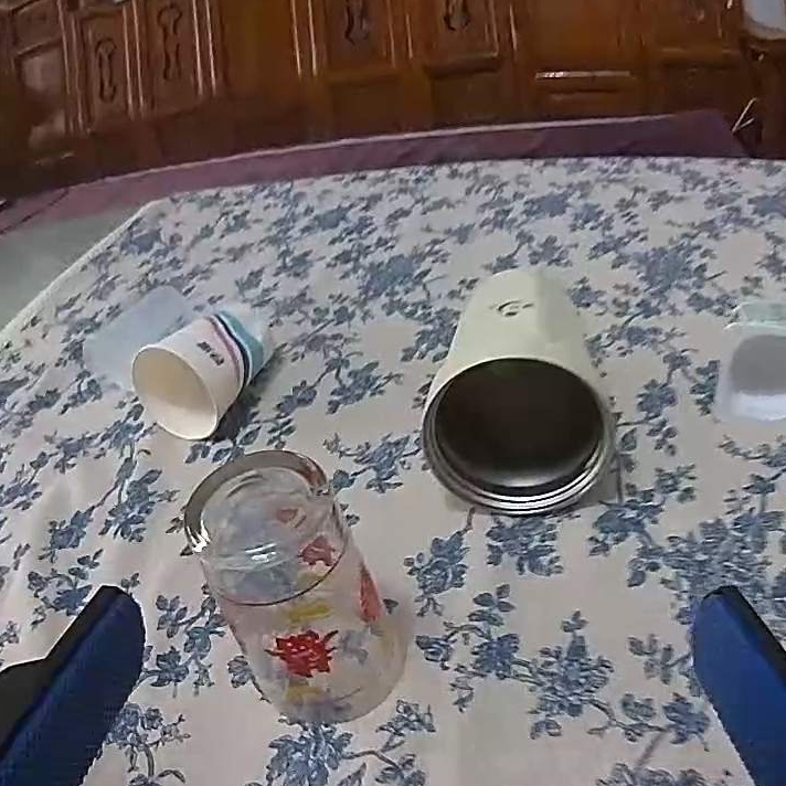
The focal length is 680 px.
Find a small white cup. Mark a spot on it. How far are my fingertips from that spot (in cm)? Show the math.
Where the fingertips would meet: at (423, 594), depth ≈ 12.9 cm
Small white cup: at (191, 376), depth ≈ 41.0 cm
Forward = object depth − fingertip depth = 41.0 − 12.9 = 28.1 cm
Right of the fingertips ≈ -14.3 cm
Down from the fingertips ≈ -5.5 cm
Straight-line distance = √(forward² + right² + down²) = √(28.1² + (-14.3)² + (-5.5)²) = 32.0 cm
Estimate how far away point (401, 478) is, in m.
0.377
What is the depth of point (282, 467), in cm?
24.0
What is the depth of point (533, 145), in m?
1.175
